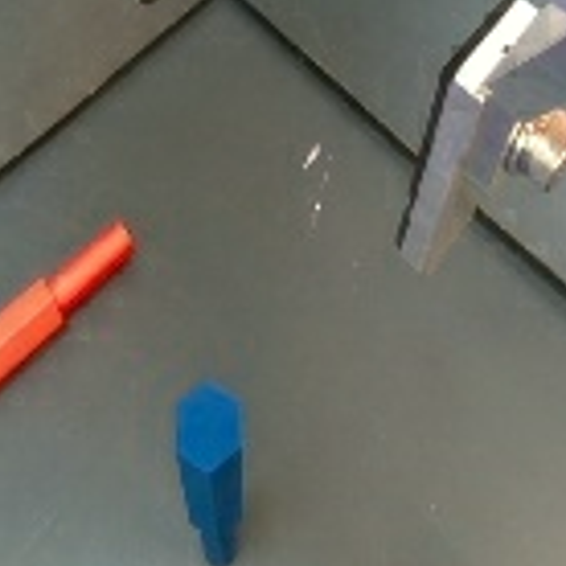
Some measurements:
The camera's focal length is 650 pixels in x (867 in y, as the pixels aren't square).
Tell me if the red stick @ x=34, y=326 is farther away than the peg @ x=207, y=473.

yes

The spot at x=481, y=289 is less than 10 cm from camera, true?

no

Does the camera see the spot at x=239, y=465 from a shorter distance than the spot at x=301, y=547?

yes

